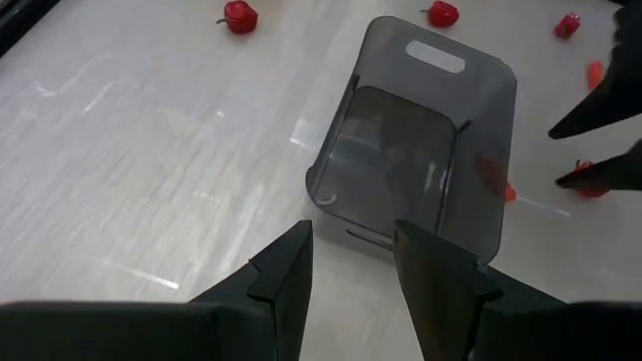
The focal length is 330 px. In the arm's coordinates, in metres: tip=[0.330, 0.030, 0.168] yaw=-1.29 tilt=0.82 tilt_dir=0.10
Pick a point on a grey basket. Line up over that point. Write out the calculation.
Grey basket: pixel (411, 164)
Where the gripper would land: (296, 300)
Offset right in the image ≈ 0.109 m
Offset up in the image ≈ 0.128 m
Image right, in the arm's axes = (cos(yaw), sin(yaw)) = (cos(-1.29), sin(-1.29)) = (0.277, -0.961)
Image up, in the arm's axes = (-sin(yaw), cos(yaw)) = (0.961, 0.277)
Move = offset right · image right + offset up · image up = 0.109 · (0.277, -0.961) + 0.128 · (0.961, 0.277) = (0.153, -0.069) m
New position = tip + move = (0.330, 0.030) + (0.153, -0.069) = (0.483, -0.039) m
Distance to move = √(0.153² + (-0.069)²) = 0.168 m
Already lined up (within 0.02 m)? 0.168 ≥ 0.02, so no
